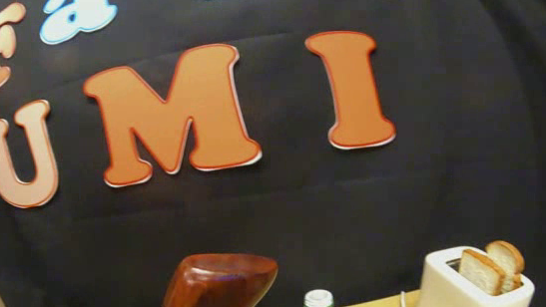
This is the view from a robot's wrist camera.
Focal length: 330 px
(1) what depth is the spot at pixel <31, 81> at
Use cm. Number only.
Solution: 63.1
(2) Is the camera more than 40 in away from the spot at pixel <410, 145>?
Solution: no
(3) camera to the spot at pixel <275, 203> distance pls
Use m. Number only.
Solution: 0.667
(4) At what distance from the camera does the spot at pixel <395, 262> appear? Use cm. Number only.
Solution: 68.3
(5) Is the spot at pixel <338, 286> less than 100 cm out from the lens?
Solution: yes
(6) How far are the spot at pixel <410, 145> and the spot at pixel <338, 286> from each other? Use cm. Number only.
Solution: 39.8
